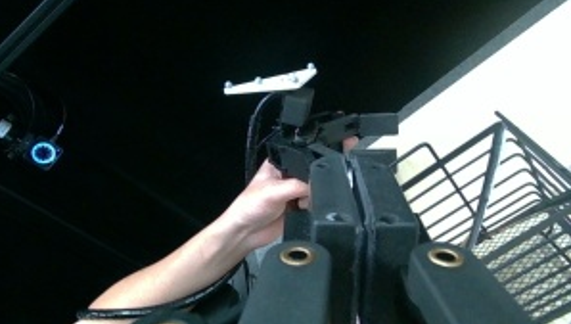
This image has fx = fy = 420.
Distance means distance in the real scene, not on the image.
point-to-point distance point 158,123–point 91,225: 1 foot.
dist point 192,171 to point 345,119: 3 feet.
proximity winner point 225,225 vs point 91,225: Point 225,225.
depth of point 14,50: 3 feet.
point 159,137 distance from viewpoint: 4 feet.
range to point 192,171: 4 feet.
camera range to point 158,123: 4 feet.
